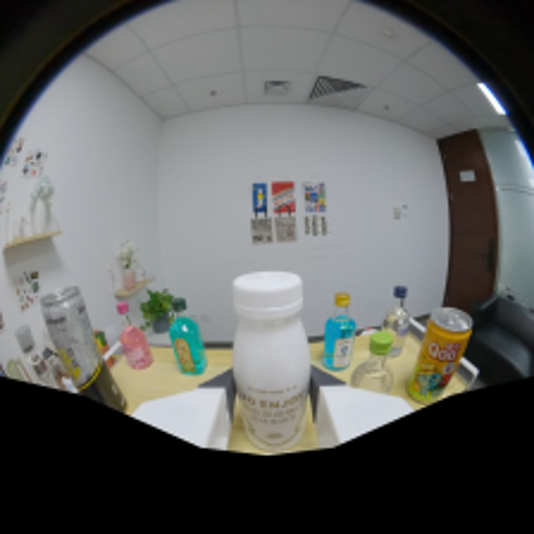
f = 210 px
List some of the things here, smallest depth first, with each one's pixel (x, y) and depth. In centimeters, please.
clear bottle with green cap: [373, 375], 13.1 cm
blue liquid bottle: [337, 349], 22.2 cm
clear bottle with blue cap: [396, 320], 22.3 cm
teal liquid bottle: [187, 342], 22.3 cm
pink liquid bottle: [134, 344], 22.7 cm
green potted plant: [156, 311], 123.8 cm

